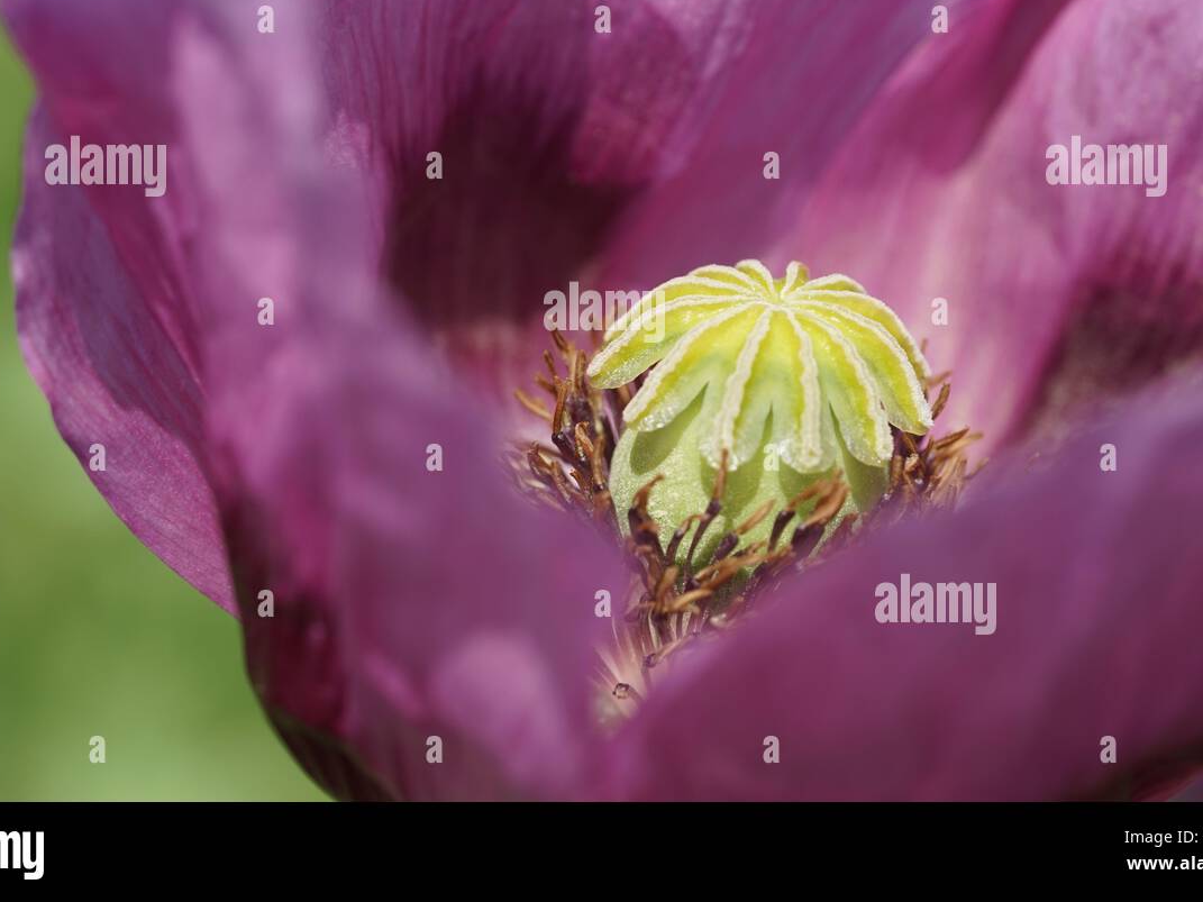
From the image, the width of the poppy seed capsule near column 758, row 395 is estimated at 2 cm.
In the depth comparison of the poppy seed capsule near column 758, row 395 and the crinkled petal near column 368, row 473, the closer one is the crinkled petal.
